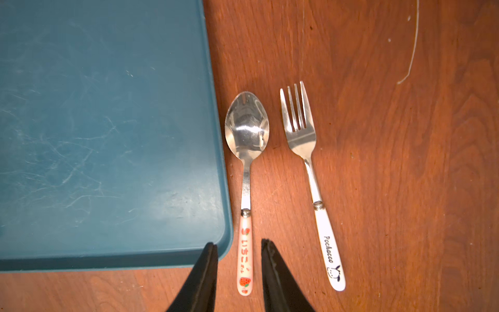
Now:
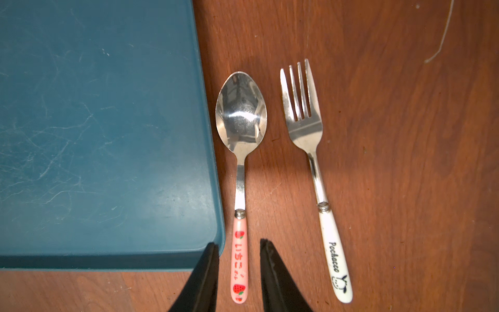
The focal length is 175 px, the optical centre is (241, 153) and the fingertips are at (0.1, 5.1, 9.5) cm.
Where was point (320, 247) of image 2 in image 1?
[316, 241]
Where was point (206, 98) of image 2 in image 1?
[217, 113]
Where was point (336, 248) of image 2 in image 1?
[330, 241]
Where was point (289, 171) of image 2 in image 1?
[288, 174]
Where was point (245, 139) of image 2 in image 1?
[250, 148]
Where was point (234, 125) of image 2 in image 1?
[240, 135]
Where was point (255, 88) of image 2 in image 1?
[259, 105]
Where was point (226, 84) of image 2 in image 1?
[235, 102]
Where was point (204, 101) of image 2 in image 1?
[215, 115]
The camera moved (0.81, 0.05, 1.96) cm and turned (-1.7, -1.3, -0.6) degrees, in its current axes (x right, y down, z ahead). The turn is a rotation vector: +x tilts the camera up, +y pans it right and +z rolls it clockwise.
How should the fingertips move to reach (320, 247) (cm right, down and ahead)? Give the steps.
Match in image 1: (316, 241)
Lens distortion: small
Without the rotation = (316, 241) rotated by (1.7, 1.3, 0.6) degrees = (319, 236)
Parallax in y = 236 - 247 = -11 px
Pixels from centre = 236 - 153 = 83 px
Depth = (focal length * move down - pixels from centre * move ahead) / parallax = (175 * 0.05 - 83 * 1.96) / (-11) = (8.75 - 162.68) / (-11) = -153.93 / (-11) = 14.0 cm
Right of the camera ~ 6.3 cm
Down from the camera ~ 7.0 cm
Offset = (right, down, depth) - fingertips = (6.3, 7.0, 14.0) - (0.1, 5.1, 9.5) = (6.2, 1.9, 4.5) cm
Between the fingers? no
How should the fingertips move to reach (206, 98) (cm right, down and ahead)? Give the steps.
Match in image 1: (217, 113)
Lens distortion: small
Without the rotation = (217, 113) rotated by (1.7, 1.3, 0.6) degrees = (221, 107)
Parallax in x = 221 - 206 = 15 px
Pixels from centre = 221 - 241 = -20 px
Depth = (focal length * move right - pixels from centre * move ahead) / parallax = (175 * 0.81 - (-20) * 1.96) / 15 = (141.75 - (-39.2)) / 15 = 180.95 / 15 = 12.1 cm
Right of the camera ~ -2.4 cm
Down from the camera ~ -3.5 cm
Offset = (right, down, depth) - fingertips = (-2.4, -3.5, 12.1) - (0.1, 5.1, 9.5) = (-2.5, -8.6, 2.6) cm
Between the fingers? no
